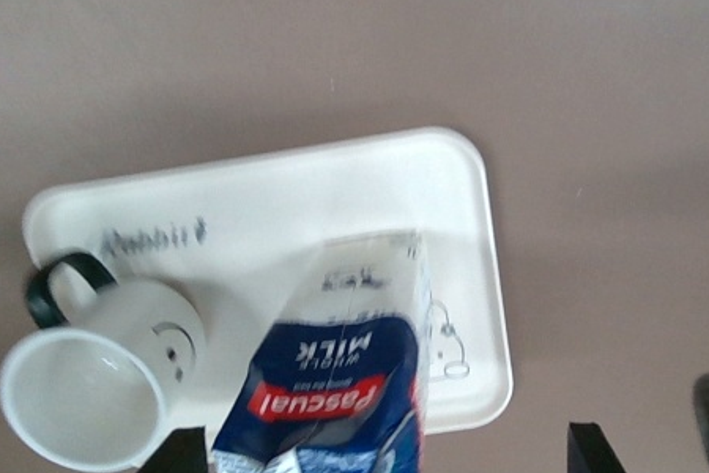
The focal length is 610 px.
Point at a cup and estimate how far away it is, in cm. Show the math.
Position in the image: (89, 387)
Opposite edges: (58, 462), (130, 280)
Size in the image = √((130 - 58)² + (462 - 280)²) = 196 px
True size ≈ 11.1 cm
Depth = focal length · true size / size in the image = 610 · 11.1 / 196 = 34.5 cm
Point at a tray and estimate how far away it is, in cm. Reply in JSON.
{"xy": [229, 229], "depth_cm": 40.1}
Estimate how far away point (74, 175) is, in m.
0.397
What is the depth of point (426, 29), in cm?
37.0
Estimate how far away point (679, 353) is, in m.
0.440
